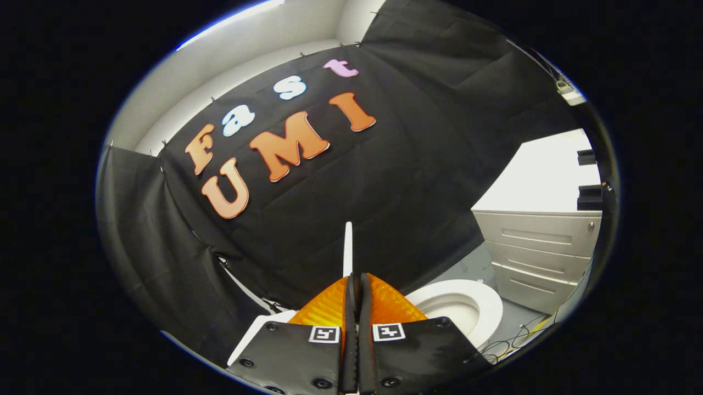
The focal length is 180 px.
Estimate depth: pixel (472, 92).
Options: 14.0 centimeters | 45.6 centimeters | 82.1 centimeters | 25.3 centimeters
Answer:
82.1 centimeters
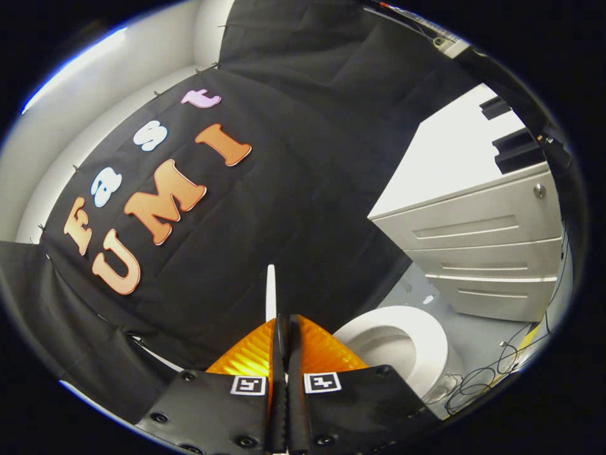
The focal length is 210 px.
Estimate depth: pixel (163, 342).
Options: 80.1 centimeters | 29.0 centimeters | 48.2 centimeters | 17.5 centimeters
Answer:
80.1 centimeters
